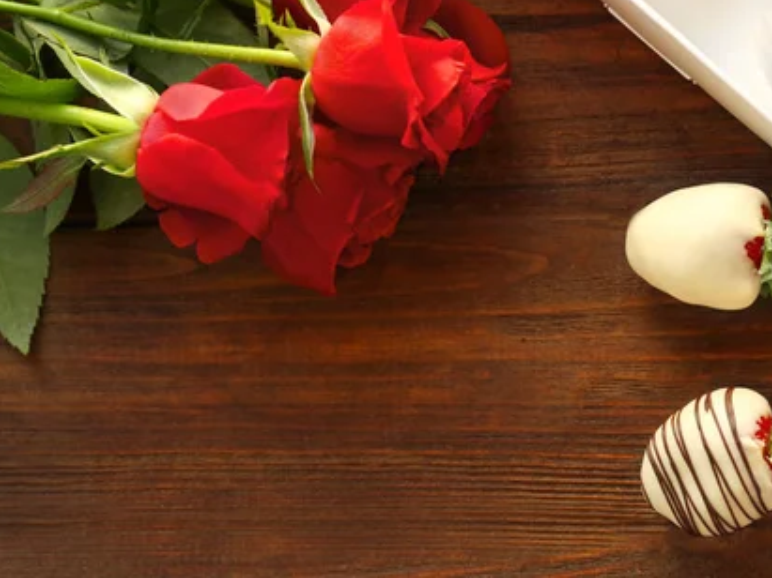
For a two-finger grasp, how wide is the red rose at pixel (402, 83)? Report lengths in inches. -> 1.7 in
